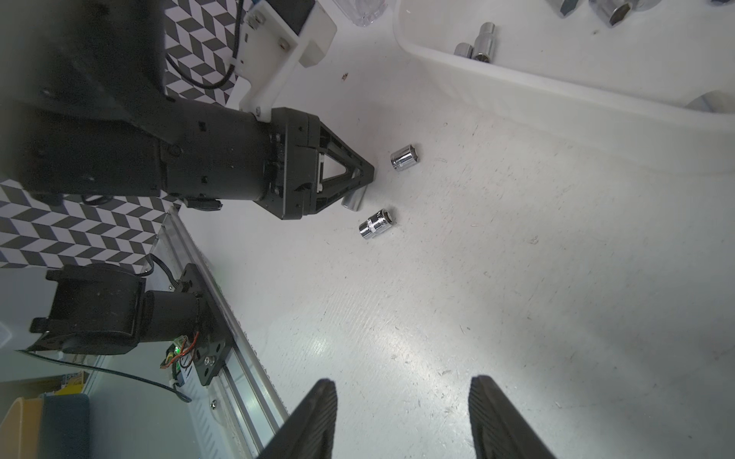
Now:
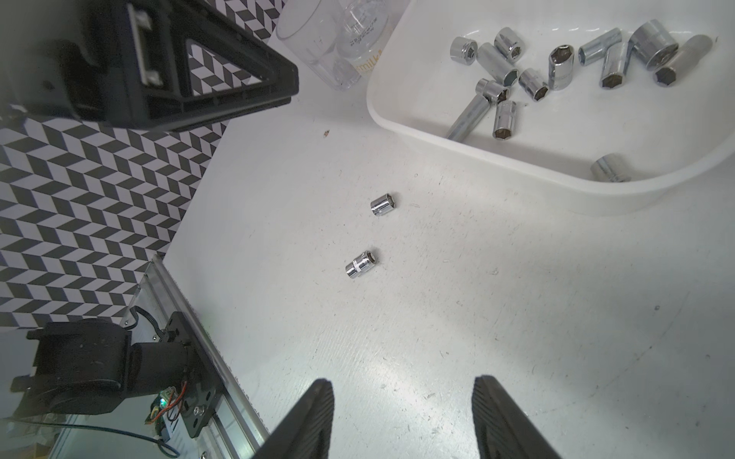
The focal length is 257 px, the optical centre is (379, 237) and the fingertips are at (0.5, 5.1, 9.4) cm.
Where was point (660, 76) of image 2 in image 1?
out of view
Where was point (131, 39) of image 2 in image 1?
out of view
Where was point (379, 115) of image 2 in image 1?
[405, 40]
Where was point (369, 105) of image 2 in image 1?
[396, 28]
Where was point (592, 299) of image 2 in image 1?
[660, 280]
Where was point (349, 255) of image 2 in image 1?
[363, 214]
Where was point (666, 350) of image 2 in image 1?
out of view
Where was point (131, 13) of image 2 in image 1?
out of view
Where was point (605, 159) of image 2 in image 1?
[705, 99]
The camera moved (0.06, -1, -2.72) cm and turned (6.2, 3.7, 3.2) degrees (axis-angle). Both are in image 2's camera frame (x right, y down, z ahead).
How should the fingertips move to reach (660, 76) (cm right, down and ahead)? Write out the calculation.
Same point in image 1: out of view, so can't triangulate
Depth by eye ≈ 17.2 cm
Right of the camera ≈ 18.8 cm
Down from the camera ≈ -10.2 cm
From the fingertips = (right, down, depth) − fingertips = (18.8, -10.2, 17.2) − (0.5, 5.1, 9.4) = (18.3, -15.3, 7.8) cm
Between the fingers? no
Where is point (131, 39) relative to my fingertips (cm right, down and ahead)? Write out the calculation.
Same point in image 1: out of view, so can't triangulate
Depth by eye ≈ 10.5 cm
Right of the camera ≈ -10.1 cm
Down from the camera ≈ -7.6 cm
From the fingertips = (right, down, depth) − fingertips = (-10.1, -7.6, 10.5) − (0.5, 5.1, 9.4) = (-10.6, -12.7, 1.1) cm
Between the fingers? no
